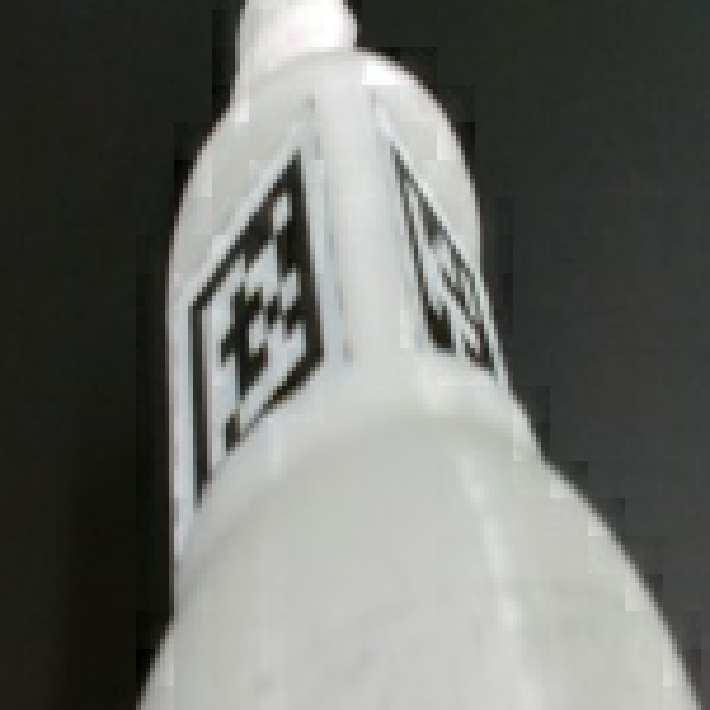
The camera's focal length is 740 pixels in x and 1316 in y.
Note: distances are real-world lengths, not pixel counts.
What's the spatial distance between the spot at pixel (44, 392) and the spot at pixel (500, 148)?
0.093 m

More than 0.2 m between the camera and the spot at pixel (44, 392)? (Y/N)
N

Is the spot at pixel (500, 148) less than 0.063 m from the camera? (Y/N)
N

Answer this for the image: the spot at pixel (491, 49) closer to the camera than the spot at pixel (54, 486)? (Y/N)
N

